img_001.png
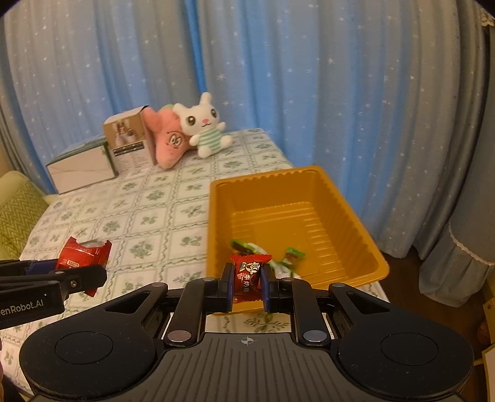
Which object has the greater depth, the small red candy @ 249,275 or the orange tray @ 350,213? the orange tray
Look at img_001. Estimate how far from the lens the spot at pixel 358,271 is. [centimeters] 28.1 cm
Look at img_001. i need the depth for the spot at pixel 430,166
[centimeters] 77.9 cm
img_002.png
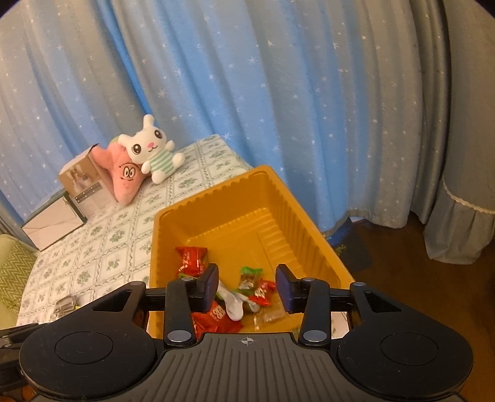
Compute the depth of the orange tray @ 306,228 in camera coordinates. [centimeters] 25.6 cm
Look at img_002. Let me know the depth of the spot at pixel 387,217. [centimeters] 109.4 cm
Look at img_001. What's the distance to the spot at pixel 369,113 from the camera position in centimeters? 78.5 cm
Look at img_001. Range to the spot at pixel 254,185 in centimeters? 43.5 cm
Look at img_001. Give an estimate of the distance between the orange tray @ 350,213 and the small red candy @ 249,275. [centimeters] 23.9 cm
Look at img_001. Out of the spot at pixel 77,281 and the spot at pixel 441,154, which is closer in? the spot at pixel 77,281
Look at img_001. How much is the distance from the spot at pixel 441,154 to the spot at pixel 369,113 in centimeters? 38.4 cm
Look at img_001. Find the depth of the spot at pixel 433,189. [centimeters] 82.2 cm
